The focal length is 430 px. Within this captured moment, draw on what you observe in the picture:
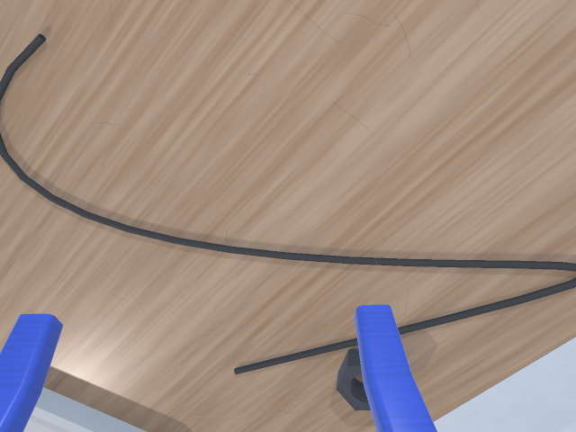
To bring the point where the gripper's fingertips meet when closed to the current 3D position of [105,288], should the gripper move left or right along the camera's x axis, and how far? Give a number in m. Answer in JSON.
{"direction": "left", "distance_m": 0.075}

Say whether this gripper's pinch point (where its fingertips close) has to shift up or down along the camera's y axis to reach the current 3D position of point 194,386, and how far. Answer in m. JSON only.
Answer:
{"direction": "down", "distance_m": 0.067}

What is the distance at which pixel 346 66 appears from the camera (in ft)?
0.568

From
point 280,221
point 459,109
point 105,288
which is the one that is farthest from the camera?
point 105,288

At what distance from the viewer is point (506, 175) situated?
6.88 inches

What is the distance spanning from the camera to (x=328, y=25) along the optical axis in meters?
0.170

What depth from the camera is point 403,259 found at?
19.2 centimetres

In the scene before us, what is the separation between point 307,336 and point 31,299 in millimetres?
157

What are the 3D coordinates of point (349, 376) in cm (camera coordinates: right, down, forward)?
(2.9, 7.6, 20.4)

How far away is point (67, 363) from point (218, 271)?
0.119 meters

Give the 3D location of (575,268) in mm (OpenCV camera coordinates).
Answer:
(119, 22, 178)

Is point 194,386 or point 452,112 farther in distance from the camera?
point 194,386

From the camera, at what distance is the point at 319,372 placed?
22.3 cm

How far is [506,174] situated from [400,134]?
0.148 feet

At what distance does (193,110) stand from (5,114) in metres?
0.097

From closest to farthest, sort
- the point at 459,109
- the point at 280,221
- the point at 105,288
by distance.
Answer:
the point at 459,109, the point at 280,221, the point at 105,288

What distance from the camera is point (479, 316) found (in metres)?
0.196

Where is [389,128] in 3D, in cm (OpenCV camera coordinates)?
(4.2, -3.6, 17.8)

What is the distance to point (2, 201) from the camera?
0.741 ft

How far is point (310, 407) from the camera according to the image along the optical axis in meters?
0.231

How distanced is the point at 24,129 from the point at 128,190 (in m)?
0.059

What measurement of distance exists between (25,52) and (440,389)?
0.251 metres

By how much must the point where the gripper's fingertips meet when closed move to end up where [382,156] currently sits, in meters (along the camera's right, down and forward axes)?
(0.063, -0.054, 0.058)

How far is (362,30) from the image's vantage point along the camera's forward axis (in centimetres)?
16.8

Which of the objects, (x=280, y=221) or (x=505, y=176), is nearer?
(x=505, y=176)

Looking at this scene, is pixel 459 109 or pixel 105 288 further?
pixel 105 288

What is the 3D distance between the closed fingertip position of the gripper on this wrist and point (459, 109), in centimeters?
12.4
